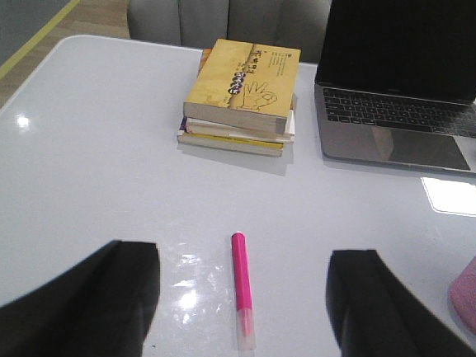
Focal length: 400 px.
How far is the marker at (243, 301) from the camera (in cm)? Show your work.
Real size: about 12.5 cm
Opposite edges: (239, 232), (246, 349)
Size in pixels = sqrt((246 - 239)^2 + (349 - 232)^2) = 117 px
Depth = focal length * real size / size in pixels = 400 * 12.5 / 117 = 42.7 cm
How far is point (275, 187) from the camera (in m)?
0.544
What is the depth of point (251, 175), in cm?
55.5
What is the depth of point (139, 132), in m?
0.594
